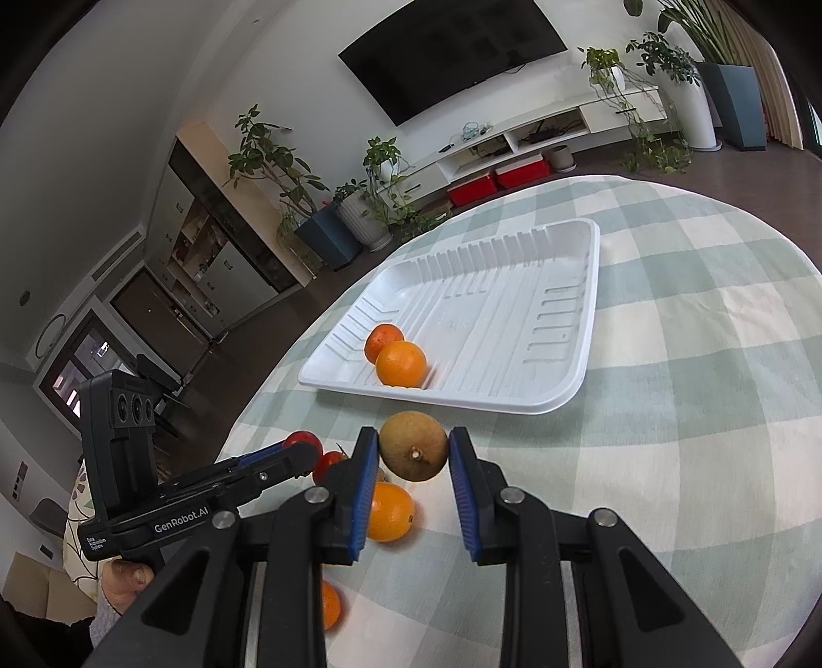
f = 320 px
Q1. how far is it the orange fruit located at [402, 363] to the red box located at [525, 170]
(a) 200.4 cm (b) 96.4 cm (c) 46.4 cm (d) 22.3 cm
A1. a

